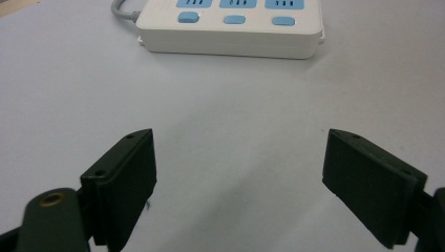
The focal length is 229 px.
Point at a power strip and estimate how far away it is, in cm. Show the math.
Pixel: (231, 31)
Edge pixels: (137, 29), (324, 29)
Span in the image = 324 - 137 = 187 px
Actual span ~ 16.5 cm
Distance = focal length * actual span / span in the image = 229 * 16.5 / 187 = 20.2 cm
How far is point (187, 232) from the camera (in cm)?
14.4
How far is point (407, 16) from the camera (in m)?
0.24
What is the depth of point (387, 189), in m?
0.07
